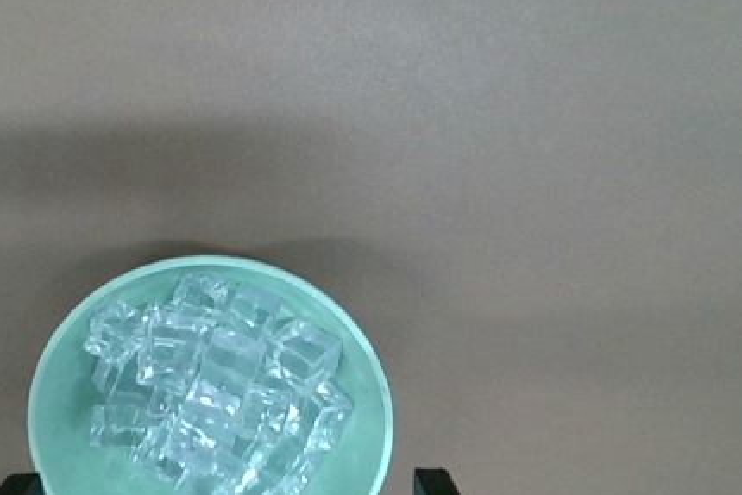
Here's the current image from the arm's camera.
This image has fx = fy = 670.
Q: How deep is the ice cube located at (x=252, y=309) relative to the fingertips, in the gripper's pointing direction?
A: 10.4 centimetres.
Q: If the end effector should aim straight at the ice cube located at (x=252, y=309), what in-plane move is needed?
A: 0.4 centimetres to the right / 2.2 centimetres up.
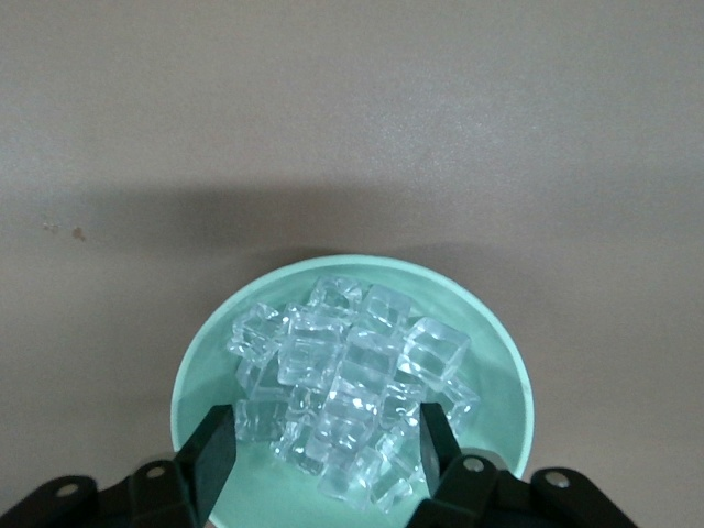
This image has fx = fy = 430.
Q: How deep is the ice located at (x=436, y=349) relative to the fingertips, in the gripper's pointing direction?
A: 2.7 centimetres.
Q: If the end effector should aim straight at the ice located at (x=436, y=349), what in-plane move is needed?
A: 4.7 centimetres to the right / 2.0 centimetres up.
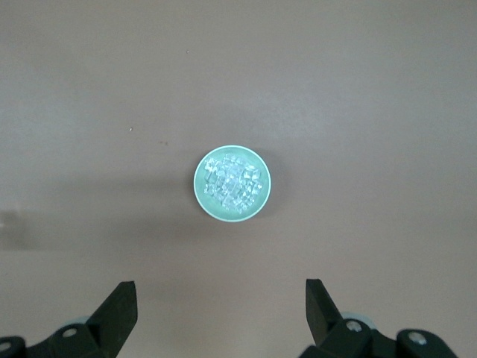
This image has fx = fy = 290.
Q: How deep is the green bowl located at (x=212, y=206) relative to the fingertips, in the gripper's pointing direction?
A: 36.5 centimetres.
